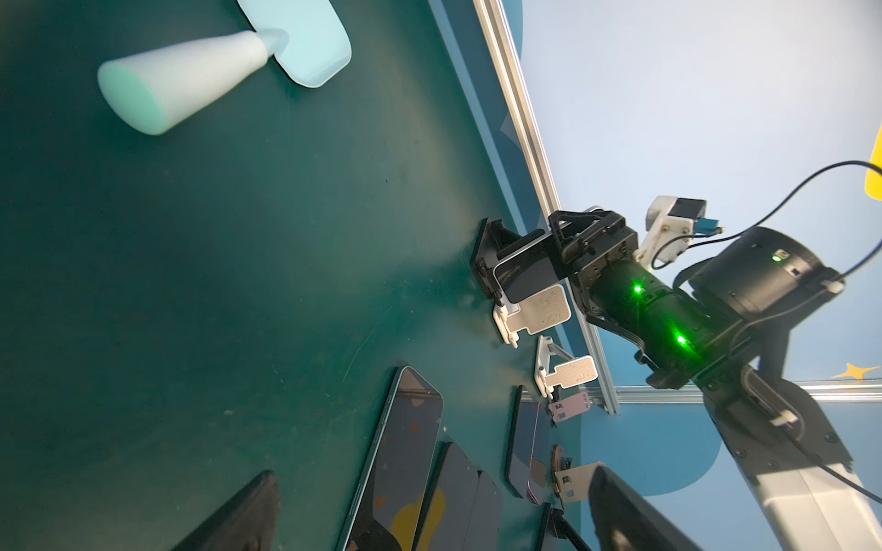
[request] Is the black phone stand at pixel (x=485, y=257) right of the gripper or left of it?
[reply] right
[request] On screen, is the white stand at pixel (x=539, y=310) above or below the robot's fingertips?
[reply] above
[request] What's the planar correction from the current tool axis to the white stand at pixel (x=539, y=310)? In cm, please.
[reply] right: 15.4, down: 12.7
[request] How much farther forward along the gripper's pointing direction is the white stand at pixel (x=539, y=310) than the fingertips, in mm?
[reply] 328
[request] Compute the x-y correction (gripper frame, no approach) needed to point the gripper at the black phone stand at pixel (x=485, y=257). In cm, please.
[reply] right: 7.3, down: 5.5
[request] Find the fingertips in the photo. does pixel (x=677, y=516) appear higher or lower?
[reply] lower
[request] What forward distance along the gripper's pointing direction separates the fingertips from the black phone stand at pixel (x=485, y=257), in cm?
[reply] 33.8
